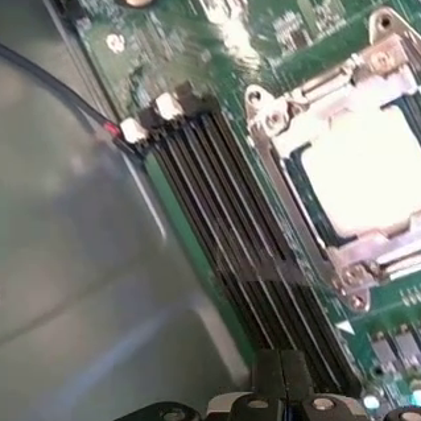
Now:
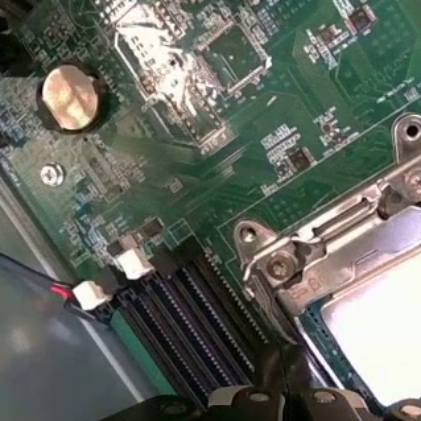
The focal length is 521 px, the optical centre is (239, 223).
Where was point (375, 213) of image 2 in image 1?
[349, 81]
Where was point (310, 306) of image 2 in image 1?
[294, 152]
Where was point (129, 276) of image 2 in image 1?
[163, 116]
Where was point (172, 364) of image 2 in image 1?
[187, 198]
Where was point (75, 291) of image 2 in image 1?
[122, 125]
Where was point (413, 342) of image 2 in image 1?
[366, 185]
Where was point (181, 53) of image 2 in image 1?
out of view
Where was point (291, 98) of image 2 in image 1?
out of view
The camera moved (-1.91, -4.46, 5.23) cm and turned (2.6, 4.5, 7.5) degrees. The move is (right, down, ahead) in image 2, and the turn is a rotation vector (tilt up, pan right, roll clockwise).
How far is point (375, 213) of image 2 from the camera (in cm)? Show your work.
Same point in image 1: (349, 81)
Lens distortion: small
Corrected for the turn = (349, 81) rotated by (-2.6, -4.5, -7.5) degrees = (289, 97)
Parallax in y = 97 - 213 = -116 px
Pixels from centre = 97 - 223 = -126 px
Depth = (focal length · move down - pixels from centre · move ahead) / parallax = (521 · (-4.46) - (-126) · 5.23) / (-116) = (-2323.66 - (-658.98)) / (-116) = -1664.68 / (-116) = 14.4 cm
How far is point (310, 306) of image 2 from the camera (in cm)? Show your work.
Same point in image 1: (294, 152)
Lens distortion: small
Corrected for the turn = (294, 152) rotated by (-2.6, -4.5, -7.5) degrees = (245, 172)
Parallax in y = 172 - 306 = -134 px
Pixels from centre = 172 - 223 = -51 px
Depth = (focal length · move down - pixels from centre · move ahead) / parallax = (521 · (-4.46) - (-51) · 5.23) / (-134) = (-2323.66 - (-266.73)) / (-134) = -2056.93 / (-134) = 15.4 cm
